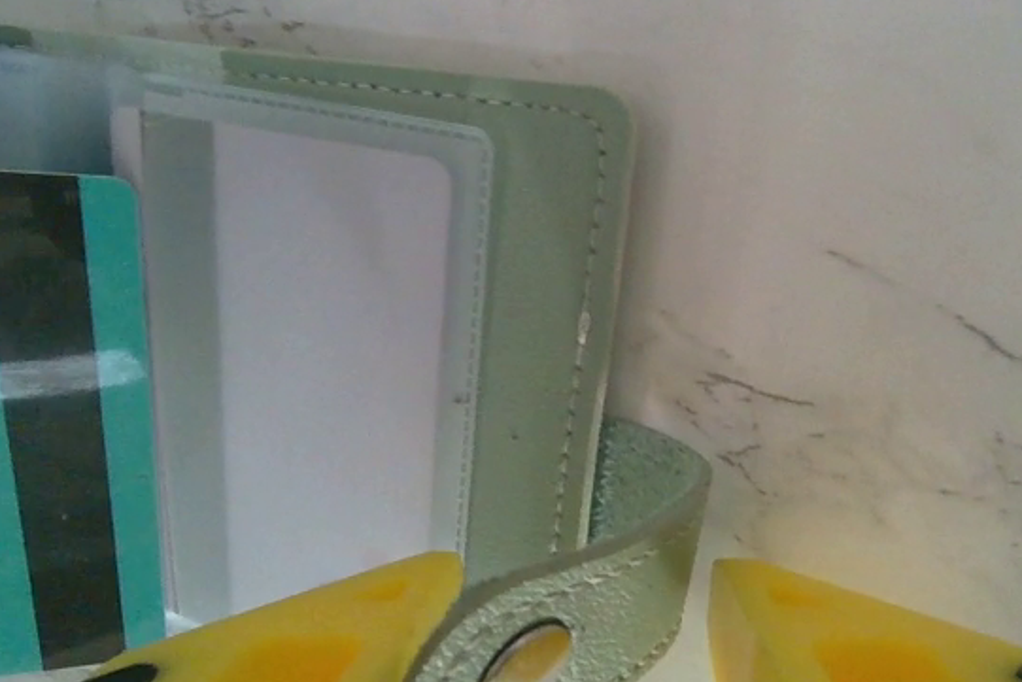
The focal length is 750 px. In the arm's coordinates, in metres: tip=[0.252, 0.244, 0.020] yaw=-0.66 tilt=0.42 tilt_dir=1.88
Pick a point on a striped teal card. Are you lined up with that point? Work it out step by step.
Striped teal card: at (55, 433)
Where the gripper would land: (588, 593)
Offset right in the image ≈ -0.083 m
Offset up in the image ≈ 0.013 m
Image right, in the arm's axes = (cos(yaw), sin(yaw)) = (cos(-0.66), sin(-0.66)) = (0.790, -0.613)
Image up, in the arm's axes = (-sin(yaw), cos(yaw)) = (0.613, 0.790)
Move = offset right · image right + offset up · image up = -0.083 · (0.790, -0.613) + 0.013 · (0.613, 0.790) = (-0.058, 0.061) m
Target = tip + move = (0.252, 0.244) + (-0.058, 0.061) = (0.194, 0.305) m
Length of the move = √((-0.058)² + 0.061²) = 0.084 m
Lined up (within 0.02 m)? 0.084 ≥ 0.02, so no
